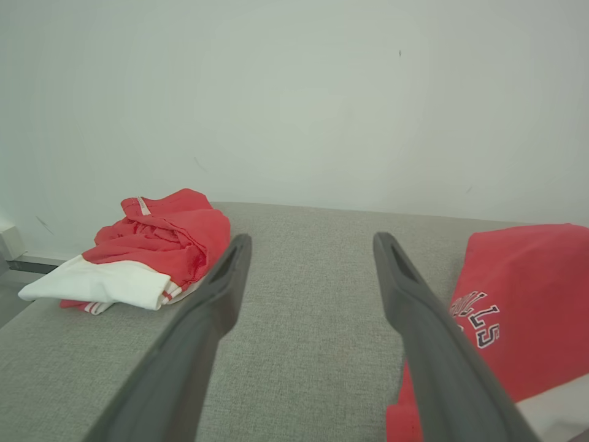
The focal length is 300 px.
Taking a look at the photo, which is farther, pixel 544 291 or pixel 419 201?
pixel 419 201

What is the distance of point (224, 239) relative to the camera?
316 millimetres

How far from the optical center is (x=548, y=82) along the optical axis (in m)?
0.514

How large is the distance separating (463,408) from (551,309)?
242 mm

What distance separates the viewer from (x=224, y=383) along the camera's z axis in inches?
8.67

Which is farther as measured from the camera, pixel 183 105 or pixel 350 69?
pixel 183 105

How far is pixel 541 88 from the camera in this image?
0.520 meters

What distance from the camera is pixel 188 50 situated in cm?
58.5

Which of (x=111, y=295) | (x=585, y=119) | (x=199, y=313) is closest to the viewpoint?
(x=199, y=313)

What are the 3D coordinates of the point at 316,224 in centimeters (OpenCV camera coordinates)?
(3.2, 0.5, 43.2)

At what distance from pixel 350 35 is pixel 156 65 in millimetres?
375

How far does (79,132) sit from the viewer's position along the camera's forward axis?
68.3 cm

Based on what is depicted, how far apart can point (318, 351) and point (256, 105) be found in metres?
0.506

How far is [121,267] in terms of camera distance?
291 millimetres

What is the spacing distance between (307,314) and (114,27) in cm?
65.6

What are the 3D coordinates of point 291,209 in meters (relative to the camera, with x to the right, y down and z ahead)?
(-0.005, -0.018, 0.489)

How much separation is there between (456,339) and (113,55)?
0.758 metres

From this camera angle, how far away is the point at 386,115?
1.897 feet

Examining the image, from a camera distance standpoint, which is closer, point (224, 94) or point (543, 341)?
point (543, 341)

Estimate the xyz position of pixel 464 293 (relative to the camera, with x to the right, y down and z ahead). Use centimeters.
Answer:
(14.1, 6.0, 23.8)

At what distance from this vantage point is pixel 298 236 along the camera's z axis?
0.400 metres

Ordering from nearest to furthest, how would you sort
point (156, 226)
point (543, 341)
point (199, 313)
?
point (199, 313)
point (543, 341)
point (156, 226)

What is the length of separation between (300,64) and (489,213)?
1.628ft
